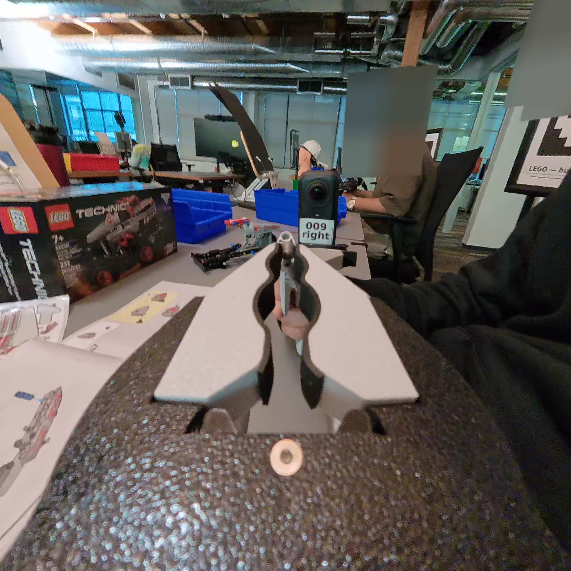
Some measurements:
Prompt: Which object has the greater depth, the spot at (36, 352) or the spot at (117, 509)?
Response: The spot at (36, 352)

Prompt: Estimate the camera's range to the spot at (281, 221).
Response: 37.2 inches

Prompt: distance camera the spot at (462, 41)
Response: 135.7 inches

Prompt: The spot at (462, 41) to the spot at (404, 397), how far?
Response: 209.6 inches

